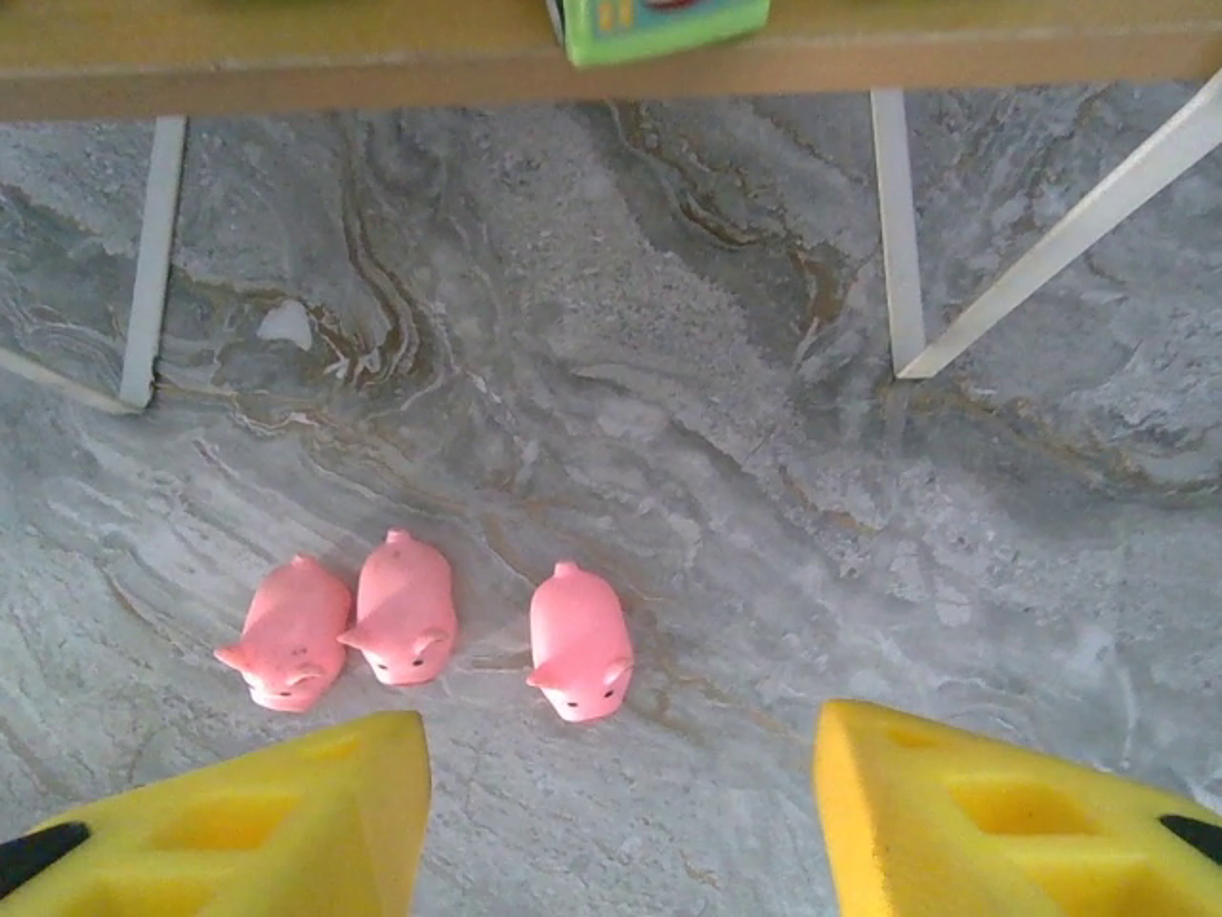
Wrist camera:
Need the pink pig toy @ x=579, y=631's length. [m] Answer in a sentence. -> The estimated length of the pink pig toy @ x=579, y=631 is 0.045m.
What's the camera's distance to the lime-green plastic toy truck @ x=600, y=29, in m? Answer in a sentence. -> The lime-green plastic toy truck @ x=600, y=29 has a depth from the camera of 0.099m.
Planning a pinch grasp on the pink pig toy @ x=579, y=631: how wide is it, in m? Answer in a sentence. -> The pink pig toy @ x=579, y=631 is roughly 0.030m across.
Give the 3D distance separating the pink pig toy @ x=579, y=631 and the white shelf leg @ x=1190, y=134. [m] Answer in a sentence. -> Going straight from the pink pig toy @ x=579, y=631 to the white shelf leg @ x=1190, y=134 covers 0.183m.
Figure out whether the pink pig toy @ x=579, y=631 or the white shelf leg @ x=1190, y=134 is nearer the camera. Answer in a sentence. -> Between the white shelf leg @ x=1190, y=134 and the pink pig toy @ x=579, y=631, the lens is nearest to the white shelf leg.
